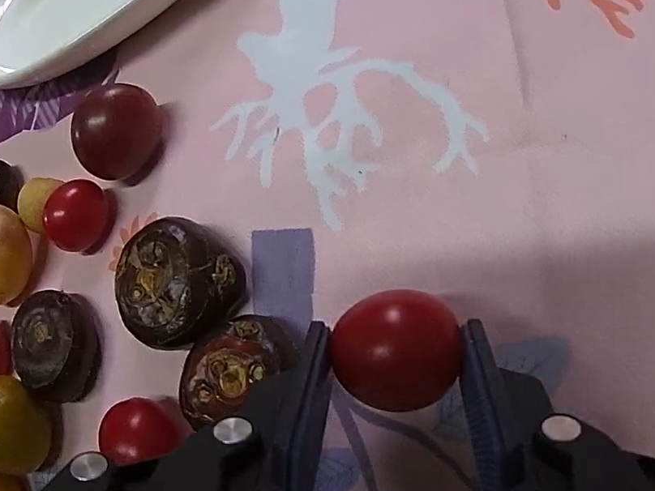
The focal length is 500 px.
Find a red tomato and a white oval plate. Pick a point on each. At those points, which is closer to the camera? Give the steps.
Red tomato: at (394, 347), depth ≈ 10.9 cm
White oval plate: at (42, 19), depth ≈ 26.1 cm
Compare the depths: 10.9 < 26.1
Closer to the camera: red tomato
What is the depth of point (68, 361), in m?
0.148
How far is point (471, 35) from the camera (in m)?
0.186
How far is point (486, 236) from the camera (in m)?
0.158
